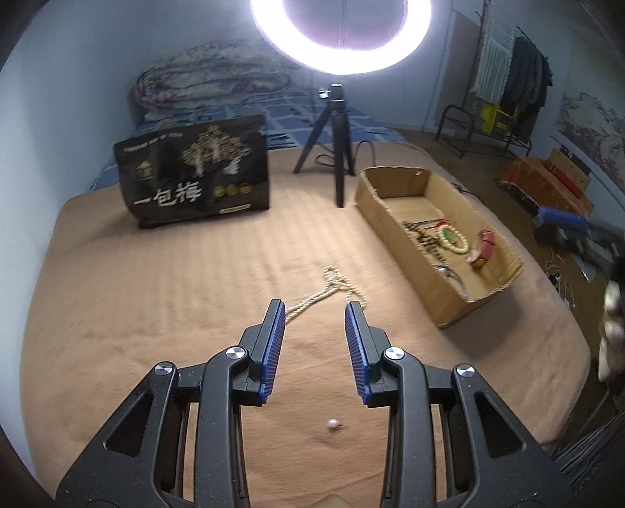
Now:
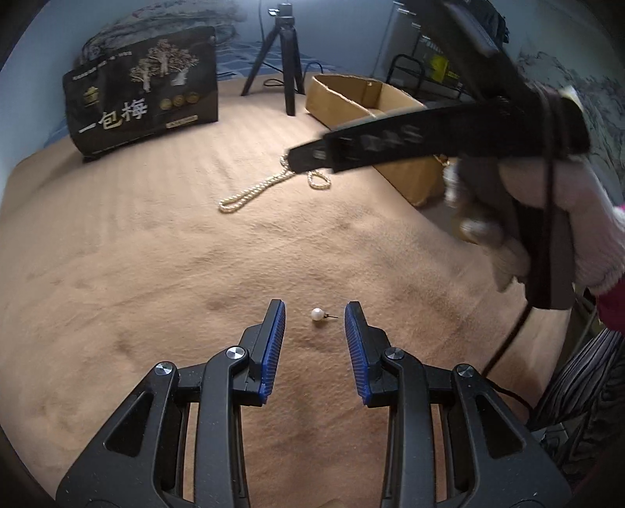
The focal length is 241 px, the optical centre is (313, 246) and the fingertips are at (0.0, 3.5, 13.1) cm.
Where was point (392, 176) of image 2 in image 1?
[425, 293]
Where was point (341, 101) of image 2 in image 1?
[387, 212]
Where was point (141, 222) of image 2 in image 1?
[198, 320]
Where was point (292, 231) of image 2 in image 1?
[325, 353]
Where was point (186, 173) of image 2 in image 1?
[238, 275]
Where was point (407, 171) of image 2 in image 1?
[441, 291]
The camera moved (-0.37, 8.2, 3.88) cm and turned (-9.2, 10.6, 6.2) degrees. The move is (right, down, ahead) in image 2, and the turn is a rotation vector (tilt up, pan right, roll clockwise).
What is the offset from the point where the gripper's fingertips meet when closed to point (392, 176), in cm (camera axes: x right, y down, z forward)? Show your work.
Match in image 1: (425, 293)
Lens distortion: too large to triangulate
Estimated depth ~ 25.2 cm
Right of the camera ~ 8.8 cm
Down from the camera ~ -7.8 cm
Offset = (right, down, depth) - fingertips = (8.8, -7.8, 25.2) - (0.0, 3.5, 13.1) = (8.8, -11.3, 12.1) cm
Between the fingers? no
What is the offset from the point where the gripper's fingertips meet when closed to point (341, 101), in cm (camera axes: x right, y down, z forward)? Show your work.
Match in image 1: (387, 212)
Lens distortion: too large to triangulate
Estimated depth ~ 25.8 cm
Right of the camera ~ 3.5 cm
Down from the camera ~ -17.9 cm
Offset = (right, down, depth) - fingertips = (3.5, -17.9, 25.8) - (0.0, 3.5, 13.1) = (3.5, -21.4, 12.7) cm
Between the fingers? no
